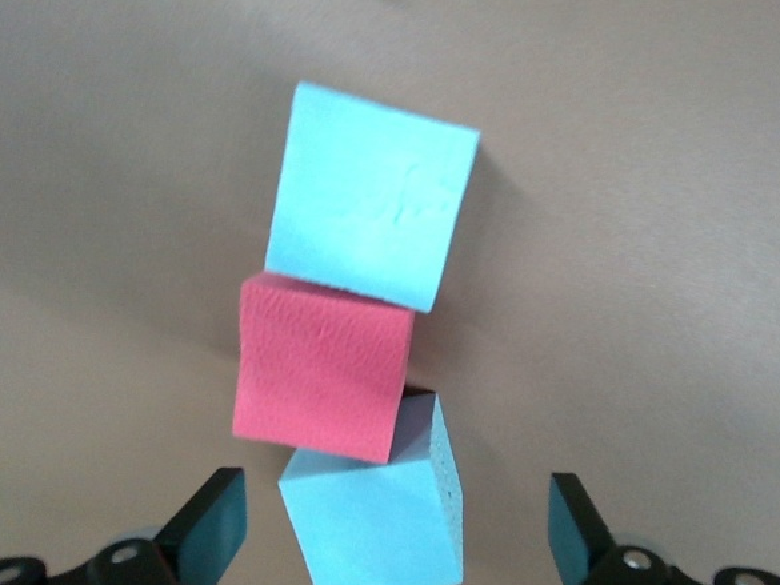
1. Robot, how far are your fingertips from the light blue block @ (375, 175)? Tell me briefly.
The distance from the fingertips to the light blue block @ (375, 175) is 104 millimeters.
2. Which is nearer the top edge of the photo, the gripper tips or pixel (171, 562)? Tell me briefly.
The gripper tips are closer to the top edge than pixel (171, 562).
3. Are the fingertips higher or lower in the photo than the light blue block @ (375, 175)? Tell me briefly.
The fingertips are lower in the photo.
